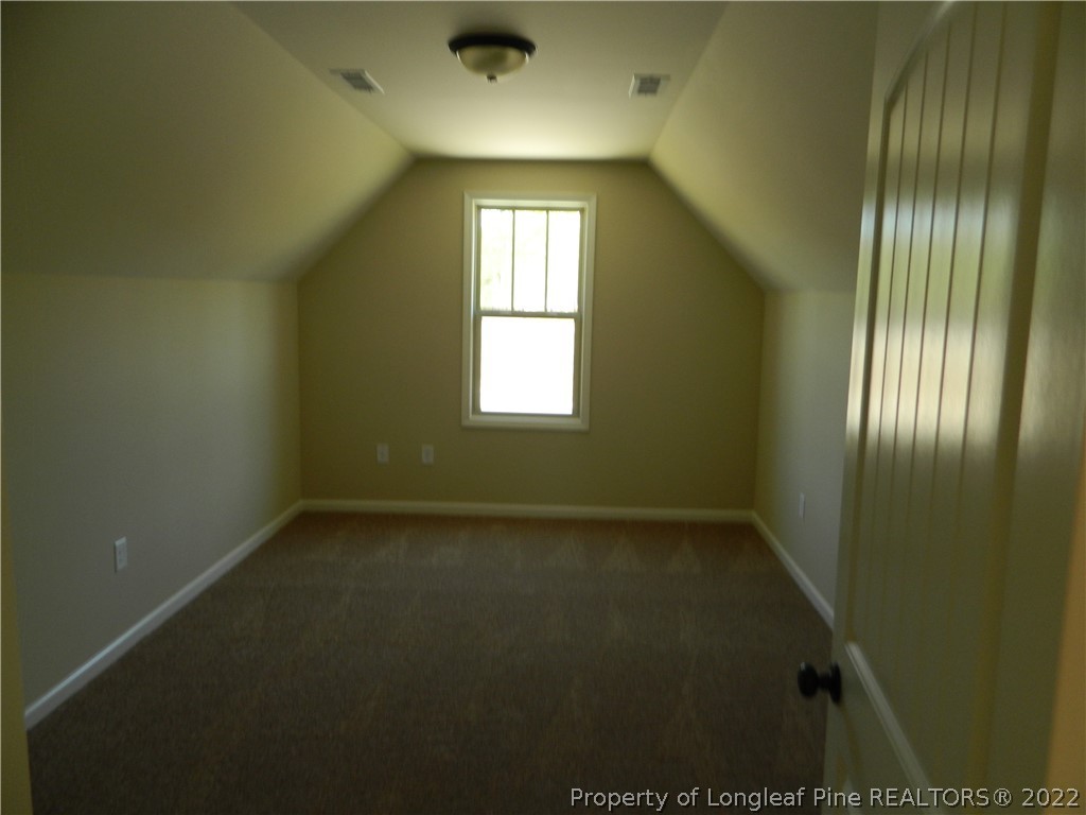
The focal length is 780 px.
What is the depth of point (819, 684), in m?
1.25
